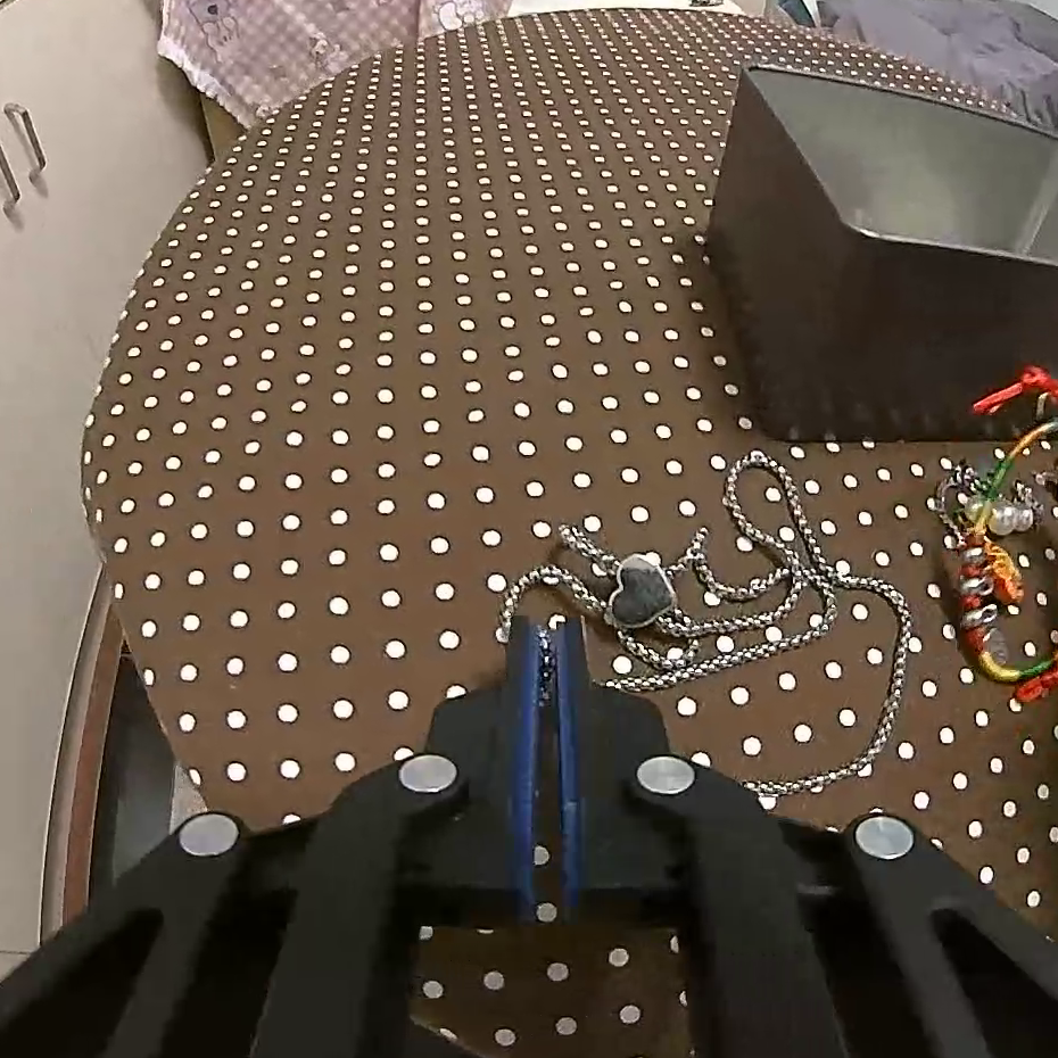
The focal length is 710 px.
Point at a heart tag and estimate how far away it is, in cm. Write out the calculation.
Pixel: (645, 594)
Edge pixels: (633, 630), (655, 562)
Apparent size = √((655 − 633)² + (630 − 562)²) = 71 px
Actual size ≈ 1.5 cm
Depth = focal length × actual size / apparent size = 710 × 1.5 / 71 = 15.0 cm
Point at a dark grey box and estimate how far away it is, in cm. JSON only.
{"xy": [904, 250], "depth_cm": 12.9}
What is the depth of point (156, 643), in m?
0.137
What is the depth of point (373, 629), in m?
0.143
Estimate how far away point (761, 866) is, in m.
0.062
